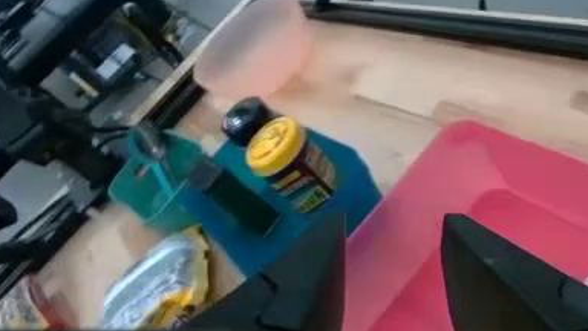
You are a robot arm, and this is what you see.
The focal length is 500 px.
**Please tell me the depth of point (x=54, y=199) as seen from the camera.**
87.3 cm.

**So is point (x=352, y=268) further from the camera than 76 cm, would you say? Return a boolean.**
False

**Depth to point (x=466, y=325), please.**
8.6 cm.

**Camera distance of point (x=552, y=31)?**
40.0 cm.

